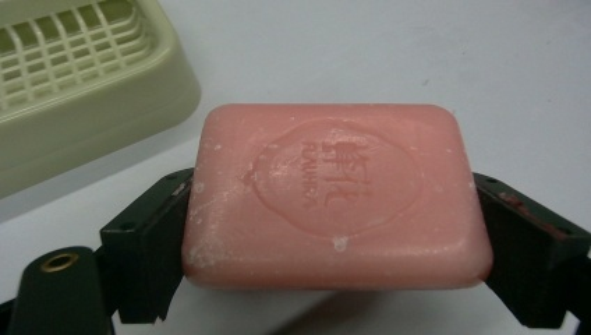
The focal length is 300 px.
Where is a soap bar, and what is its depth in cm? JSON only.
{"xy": [335, 207], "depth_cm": 7.3}
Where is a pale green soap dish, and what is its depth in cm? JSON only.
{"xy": [99, 87], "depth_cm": 11.1}
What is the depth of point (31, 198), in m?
0.12
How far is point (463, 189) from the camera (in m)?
0.07
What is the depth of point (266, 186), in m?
0.07
